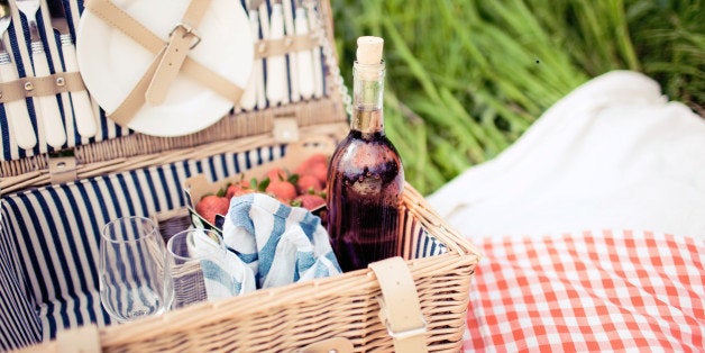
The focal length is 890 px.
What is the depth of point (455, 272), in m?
0.890
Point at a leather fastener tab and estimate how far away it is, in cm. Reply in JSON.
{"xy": [171, 62], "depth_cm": 107.9}
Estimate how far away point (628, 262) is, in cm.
110.5
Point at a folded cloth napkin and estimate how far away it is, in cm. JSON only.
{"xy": [278, 241], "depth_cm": 94.1}
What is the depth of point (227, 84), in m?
1.138
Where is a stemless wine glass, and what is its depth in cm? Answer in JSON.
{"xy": [131, 269], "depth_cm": 88.5}
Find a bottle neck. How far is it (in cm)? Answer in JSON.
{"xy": [368, 98], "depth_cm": 90.5}
